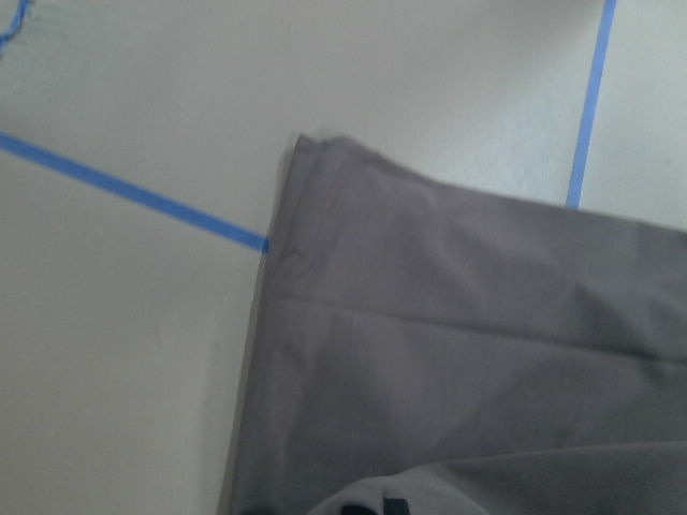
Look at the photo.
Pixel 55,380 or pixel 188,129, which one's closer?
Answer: pixel 55,380
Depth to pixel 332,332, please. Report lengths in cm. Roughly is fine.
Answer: 30
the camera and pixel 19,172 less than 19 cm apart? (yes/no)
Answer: no
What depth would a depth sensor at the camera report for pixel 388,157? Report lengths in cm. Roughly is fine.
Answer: 34
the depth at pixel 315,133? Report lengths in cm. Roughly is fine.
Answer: 34
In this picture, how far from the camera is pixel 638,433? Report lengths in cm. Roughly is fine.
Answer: 32
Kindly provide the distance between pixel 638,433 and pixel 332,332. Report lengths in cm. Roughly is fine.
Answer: 21
